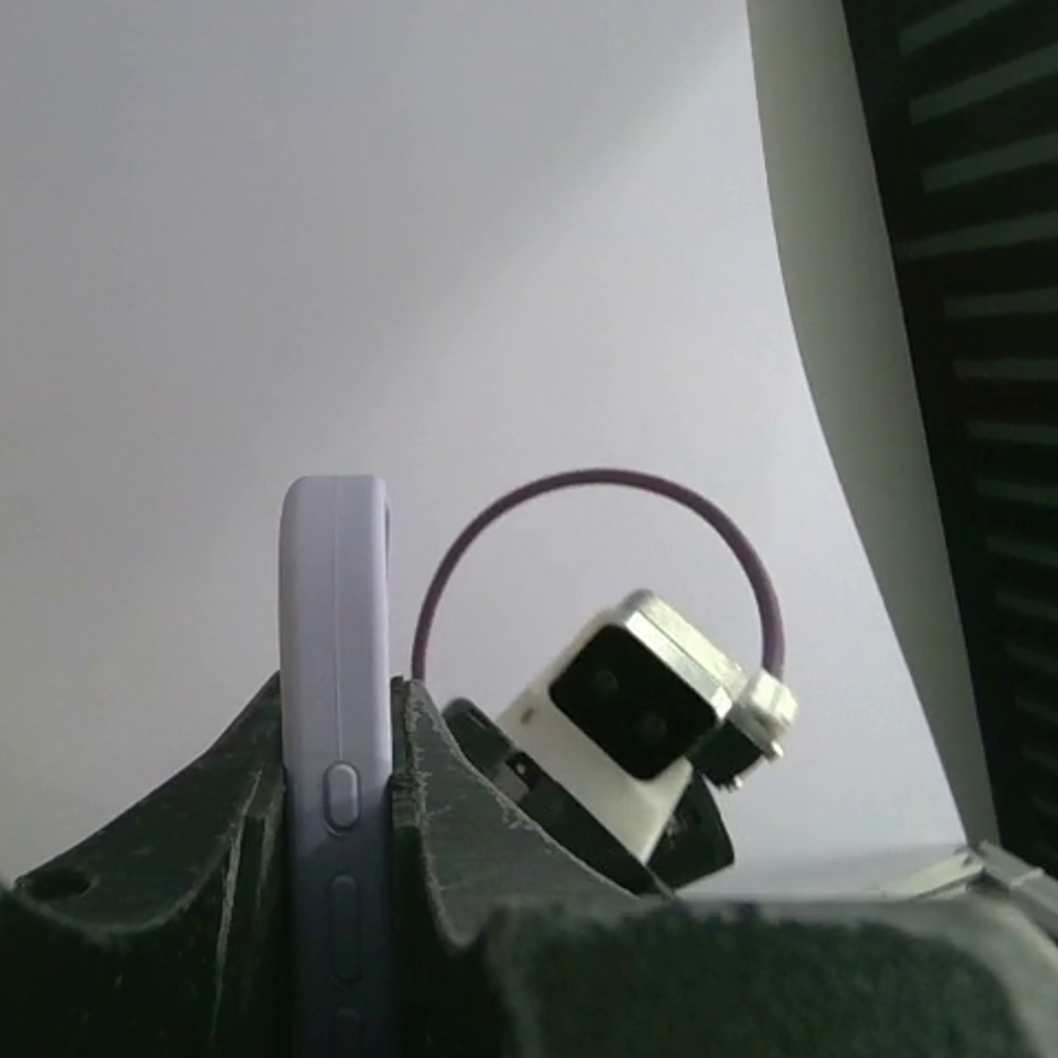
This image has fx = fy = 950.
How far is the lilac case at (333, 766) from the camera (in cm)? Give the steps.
Physical size ≈ 1.1 cm
Endpoints: (284, 768), (390, 765)
Size in pixels = √((390 - 284)² + (768 - 765)²) = 106 px
Depth = focal length · physical size / size in pixels = 950 · 1.1 / 106 = 9.9 cm
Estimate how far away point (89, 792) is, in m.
0.79
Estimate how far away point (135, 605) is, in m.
0.78
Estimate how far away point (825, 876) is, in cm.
90.7
